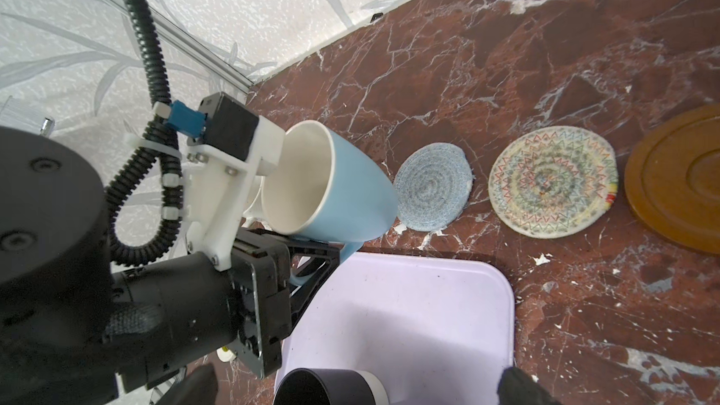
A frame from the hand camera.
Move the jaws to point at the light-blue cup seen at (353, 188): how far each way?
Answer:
Right 0.3 cm, up 1.0 cm.
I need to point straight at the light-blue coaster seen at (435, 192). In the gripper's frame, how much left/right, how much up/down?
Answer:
Right 10.4 cm, down 4.7 cm.
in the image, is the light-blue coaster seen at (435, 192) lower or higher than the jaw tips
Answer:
Higher.
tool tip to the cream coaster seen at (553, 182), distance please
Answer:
27.6 cm.
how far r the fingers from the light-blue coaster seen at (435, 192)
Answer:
28.4 cm.
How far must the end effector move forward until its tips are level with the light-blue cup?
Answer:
13.2 cm.
